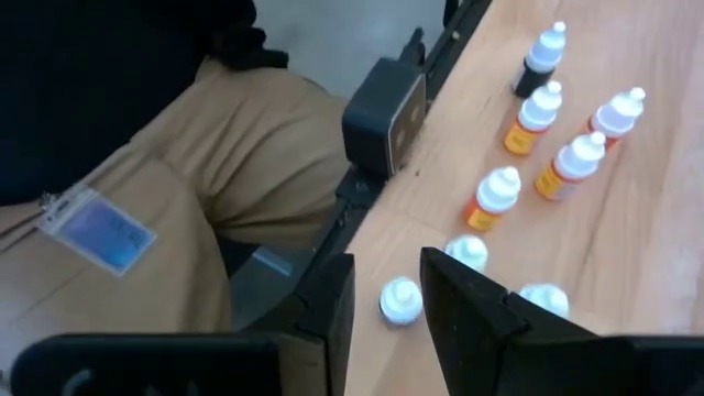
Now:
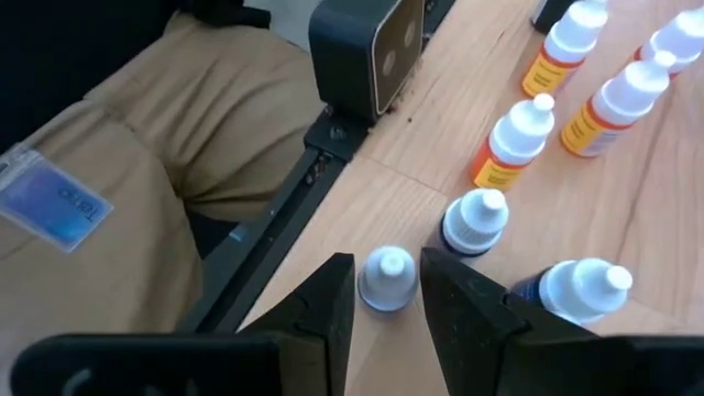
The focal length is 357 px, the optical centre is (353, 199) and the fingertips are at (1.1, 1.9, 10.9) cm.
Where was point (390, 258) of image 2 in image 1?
[403, 285]
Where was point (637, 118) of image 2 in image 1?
[586, 175]
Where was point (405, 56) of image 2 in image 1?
[412, 129]
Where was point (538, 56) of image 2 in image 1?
[515, 124]
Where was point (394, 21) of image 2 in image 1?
[403, 113]
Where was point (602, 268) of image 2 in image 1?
[548, 294]
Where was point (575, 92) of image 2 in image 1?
[544, 152]
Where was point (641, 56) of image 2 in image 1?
[592, 125]
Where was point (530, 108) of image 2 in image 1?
[502, 177]
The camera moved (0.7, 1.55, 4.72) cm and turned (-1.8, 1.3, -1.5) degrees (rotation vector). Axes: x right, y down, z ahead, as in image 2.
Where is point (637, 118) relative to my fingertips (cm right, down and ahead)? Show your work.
Same point in image 1: (586, 175)
Lens distortion: small
Without the rotation = (586, 175) rotated by (1.8, -1.3, 1.5) degrees = (576, 170)
Disparity in x = 576 - 637 = -61 px
Pixels from centre = 576 - 353 = 223 px
Depth = (focal length * move right - pixels from centre * move ahead) / disparity = (357 * 0.7 - 223 * 4.72) / (-61) = (249.9 - 1052.56) / (-61) = -802.66 / (-61) = 13.2 cm
Right of the camera: about 10.7 cm
Down from the camera: about -3.0 cm
Offset = (right, down, depth) - fingertips = (10.7, -3.0, 13.2) - (1.1, 1.9, 10.9) = (9.6, -4.9, 2.3) cm
Between the fingers? no
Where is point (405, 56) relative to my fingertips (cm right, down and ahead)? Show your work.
Same point in image 1: (412, 129)
Lens distortion: small
Without the rotation = (412, 129) rotated by (1.8, -1.3, 1.5) degrees = (406, 119)
Disparity in y = 119 - 56 = 63 px
Pixels from centre = 119 - 199 = -80 px
Depth = (focal length * move down - pixels from centre * move ahead) / disparity = (357 * 1.55 - (-80) * 4.72) / 63 = (553.35 - (-377.6)) / 63 = 930.95 / 63 = 14.8 cm
Right of the camera = (x - centre x) * depth / focal length = (405 - 353) * 14.8 / 357 = 2.2 cm
Down from the camera = (y - centre y) * depth / focal length = (56 - 199) * 14.8 / 357 = -5.9 cm
Offset = (right, down, depth) - fingertips = (2.2, -5.9, 14.8) - (1.1, 1.9, 10.9) = (1.1, -7.8, 3.9) cm
Between the fingers? no
